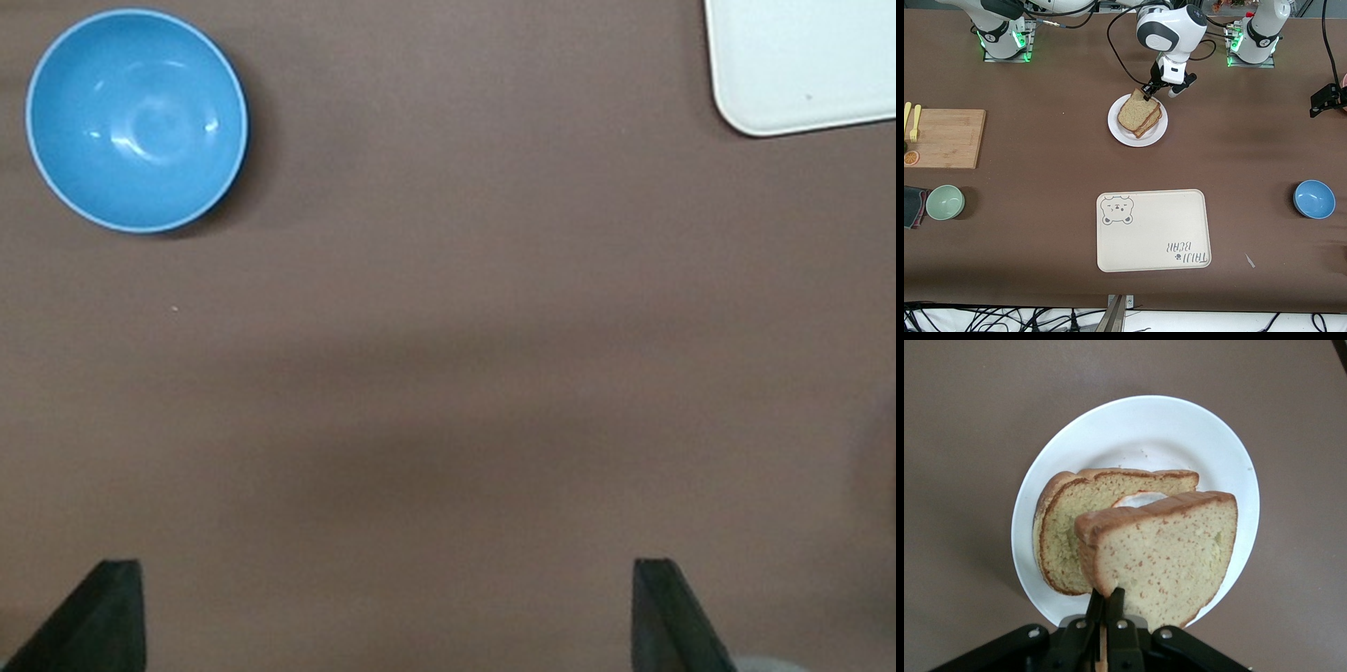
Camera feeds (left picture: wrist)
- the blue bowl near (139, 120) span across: 14 cm
